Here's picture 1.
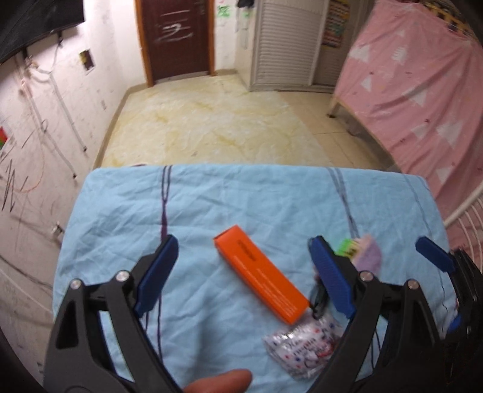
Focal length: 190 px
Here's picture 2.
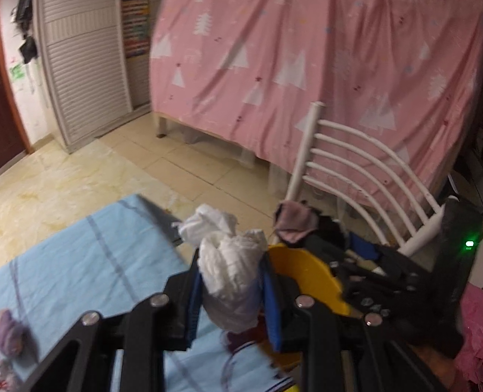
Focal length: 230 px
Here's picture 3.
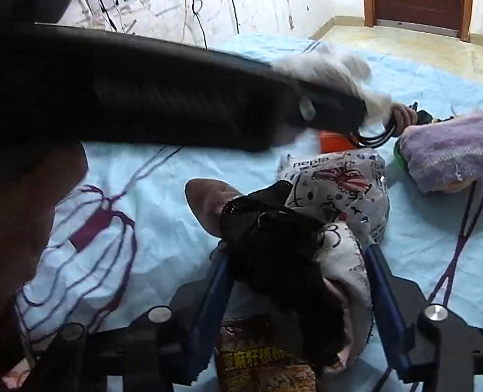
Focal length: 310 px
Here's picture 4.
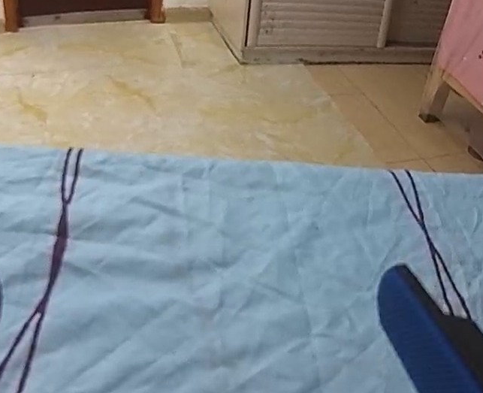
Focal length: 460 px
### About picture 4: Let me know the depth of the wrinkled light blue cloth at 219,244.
9.1 inches.

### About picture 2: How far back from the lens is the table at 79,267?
9.2 inches.

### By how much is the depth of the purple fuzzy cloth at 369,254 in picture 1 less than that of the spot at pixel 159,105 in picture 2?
58.0 inches.

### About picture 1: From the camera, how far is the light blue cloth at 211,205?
7.2 inches.

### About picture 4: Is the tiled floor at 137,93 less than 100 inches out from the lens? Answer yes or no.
Yes.

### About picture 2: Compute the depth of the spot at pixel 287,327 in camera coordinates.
2.6 inches.

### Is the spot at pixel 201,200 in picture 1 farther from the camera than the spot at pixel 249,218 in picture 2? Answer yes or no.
No.

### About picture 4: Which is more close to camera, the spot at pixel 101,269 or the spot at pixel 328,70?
The spot at pixel 101,269.

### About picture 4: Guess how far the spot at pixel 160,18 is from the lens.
94.7 inches.

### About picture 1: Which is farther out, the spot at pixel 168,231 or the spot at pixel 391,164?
The spot at pixel 391,164.

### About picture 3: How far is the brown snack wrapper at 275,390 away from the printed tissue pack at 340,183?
3.5 inches.

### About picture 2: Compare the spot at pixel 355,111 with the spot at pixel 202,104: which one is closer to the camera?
The spot at pixel 355,111.

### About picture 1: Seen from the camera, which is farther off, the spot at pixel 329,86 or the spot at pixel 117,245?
The spot at pixel 329,86.

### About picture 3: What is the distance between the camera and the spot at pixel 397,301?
3.1 inches.

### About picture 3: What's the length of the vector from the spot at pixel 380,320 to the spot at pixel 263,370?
2.0 inches.

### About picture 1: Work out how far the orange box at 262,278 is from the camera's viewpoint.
5.0 inches.

